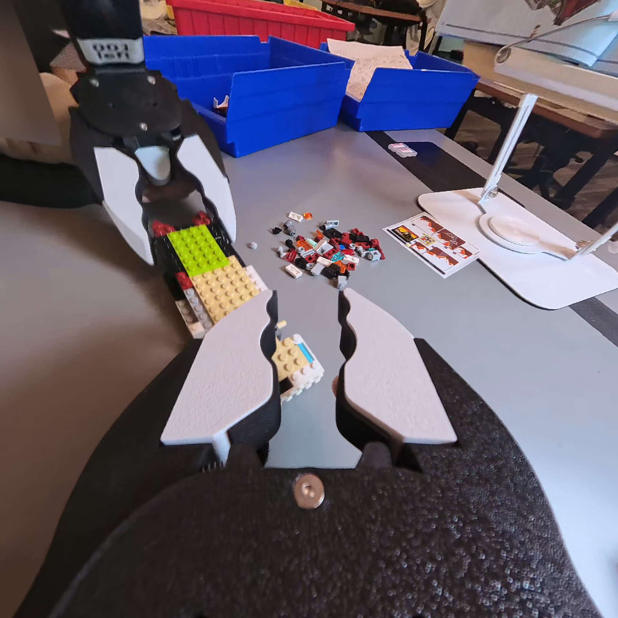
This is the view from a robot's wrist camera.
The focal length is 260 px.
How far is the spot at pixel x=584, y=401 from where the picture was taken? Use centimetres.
20.6 centimetres
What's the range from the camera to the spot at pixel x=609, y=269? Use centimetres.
31.8 centimetres
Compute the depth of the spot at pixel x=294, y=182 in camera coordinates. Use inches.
14.7 inches
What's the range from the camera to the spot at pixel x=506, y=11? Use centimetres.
24.3 centimetres
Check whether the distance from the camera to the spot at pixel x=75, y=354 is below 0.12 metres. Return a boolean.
false
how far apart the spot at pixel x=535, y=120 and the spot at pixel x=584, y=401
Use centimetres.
184.5 centimetres
